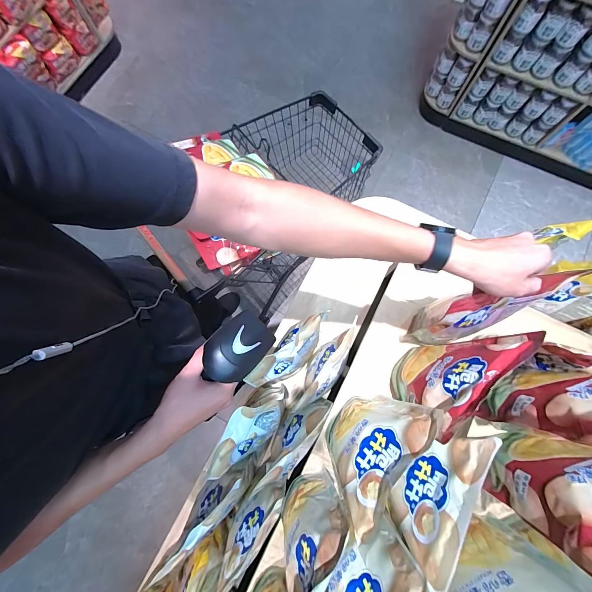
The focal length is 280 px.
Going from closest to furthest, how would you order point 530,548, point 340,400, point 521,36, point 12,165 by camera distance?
point 12,165 < point 530,548 < point 340,400 < point 521,36

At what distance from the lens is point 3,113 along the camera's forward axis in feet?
0.49

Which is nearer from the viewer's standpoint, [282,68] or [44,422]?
[44,422]

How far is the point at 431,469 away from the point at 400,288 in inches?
14.82

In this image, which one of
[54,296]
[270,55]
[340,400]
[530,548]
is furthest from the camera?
[270,55]

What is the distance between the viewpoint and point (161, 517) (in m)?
1.29

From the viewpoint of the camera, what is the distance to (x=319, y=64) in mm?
1861

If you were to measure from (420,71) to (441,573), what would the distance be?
2527mm

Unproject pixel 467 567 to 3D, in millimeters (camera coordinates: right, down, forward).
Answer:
(205, 325, 341)

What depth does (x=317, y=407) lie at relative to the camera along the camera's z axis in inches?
21.43

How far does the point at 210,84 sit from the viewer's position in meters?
1.93

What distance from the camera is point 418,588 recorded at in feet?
1.10

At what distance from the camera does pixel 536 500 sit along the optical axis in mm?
340

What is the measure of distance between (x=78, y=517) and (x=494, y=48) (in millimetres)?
2935

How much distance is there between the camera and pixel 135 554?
1.25 m

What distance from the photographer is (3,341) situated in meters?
0.18

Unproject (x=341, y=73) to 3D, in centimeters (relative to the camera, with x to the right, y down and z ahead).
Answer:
(30.0, -145.7, 186.9)

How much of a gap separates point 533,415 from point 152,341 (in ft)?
1.74

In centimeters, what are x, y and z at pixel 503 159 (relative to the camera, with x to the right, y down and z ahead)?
(129.2, -85.2, 177.7)

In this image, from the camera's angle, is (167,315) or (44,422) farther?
(167,315)

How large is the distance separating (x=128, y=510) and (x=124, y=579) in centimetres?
24.6

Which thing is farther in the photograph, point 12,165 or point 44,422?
point 44,422

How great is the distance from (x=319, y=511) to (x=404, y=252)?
0.40 metres
